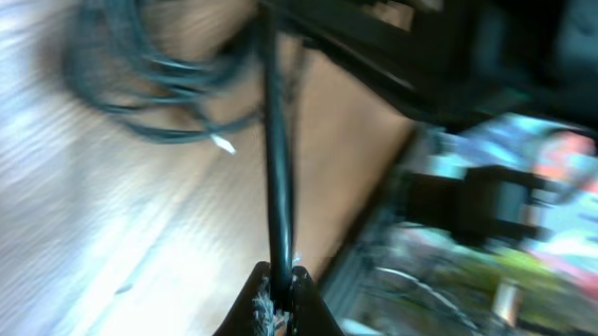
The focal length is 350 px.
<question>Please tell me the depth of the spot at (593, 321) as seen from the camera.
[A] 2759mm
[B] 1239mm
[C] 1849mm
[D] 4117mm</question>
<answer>B</answer>
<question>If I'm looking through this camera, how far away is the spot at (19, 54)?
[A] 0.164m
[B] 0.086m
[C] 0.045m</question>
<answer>A</answer>
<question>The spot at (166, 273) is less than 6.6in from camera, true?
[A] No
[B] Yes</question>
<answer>A</answer>
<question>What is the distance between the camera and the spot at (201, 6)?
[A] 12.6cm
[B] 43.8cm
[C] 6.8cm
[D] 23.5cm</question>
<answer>D</answer>
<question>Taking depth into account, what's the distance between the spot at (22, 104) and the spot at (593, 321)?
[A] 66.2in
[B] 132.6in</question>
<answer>A</answer>
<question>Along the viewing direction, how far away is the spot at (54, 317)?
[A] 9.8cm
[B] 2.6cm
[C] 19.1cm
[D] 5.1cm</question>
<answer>C</answer>
